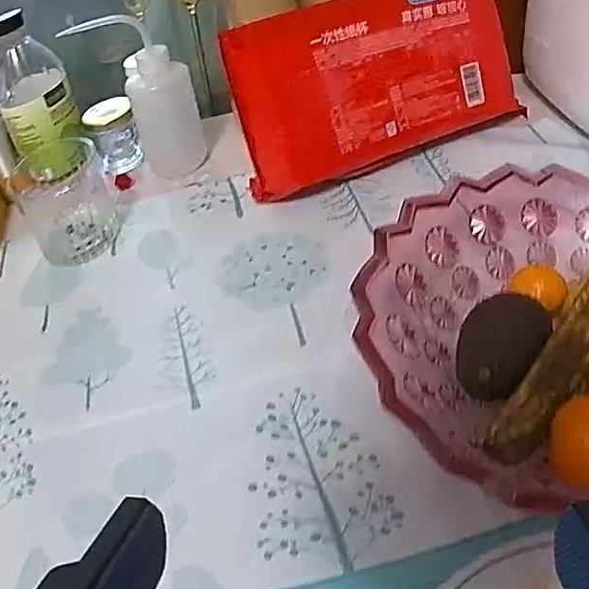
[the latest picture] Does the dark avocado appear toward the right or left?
right
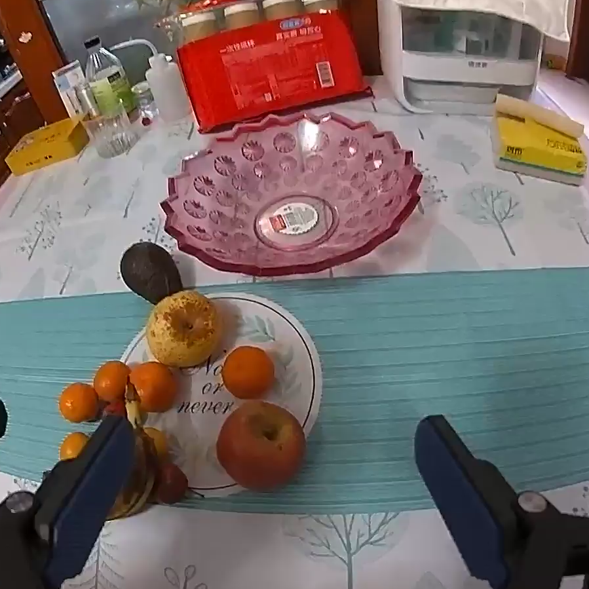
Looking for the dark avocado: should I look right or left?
left
